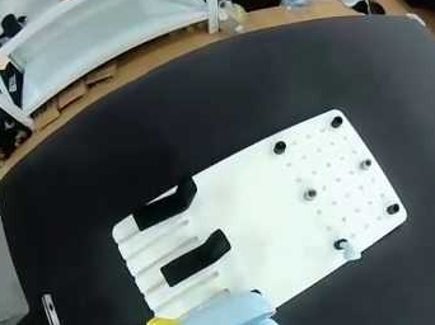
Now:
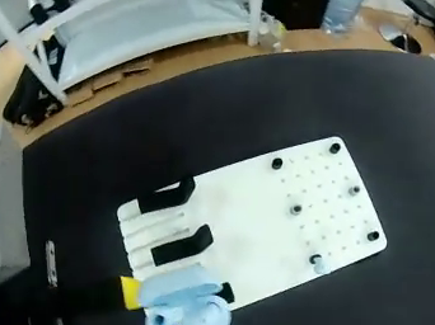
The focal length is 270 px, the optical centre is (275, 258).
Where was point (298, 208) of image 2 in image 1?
[312, 193]
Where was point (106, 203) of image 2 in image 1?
[98, 226]
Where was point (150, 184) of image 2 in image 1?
[143, 195]
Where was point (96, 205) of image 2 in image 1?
[87, 229]
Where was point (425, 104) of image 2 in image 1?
[413, 64]
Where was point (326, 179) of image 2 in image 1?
[334, 156]
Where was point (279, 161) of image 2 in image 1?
[281, 145]
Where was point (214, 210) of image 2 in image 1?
[221, 210]
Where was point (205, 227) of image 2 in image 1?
[218, 233]
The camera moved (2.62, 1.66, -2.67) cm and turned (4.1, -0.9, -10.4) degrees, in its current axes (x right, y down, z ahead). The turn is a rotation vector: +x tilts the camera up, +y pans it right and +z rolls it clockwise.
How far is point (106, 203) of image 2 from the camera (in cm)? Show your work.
In image 1: (98, 226)
Lens distortion: too large to triangulate
Estimated depth ~ 28.0 cm
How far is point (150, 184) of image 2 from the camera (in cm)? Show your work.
In image 1: (143, 195)
Lens distortion: too large to triangulate
Estimated depth ~ 29.1 cm
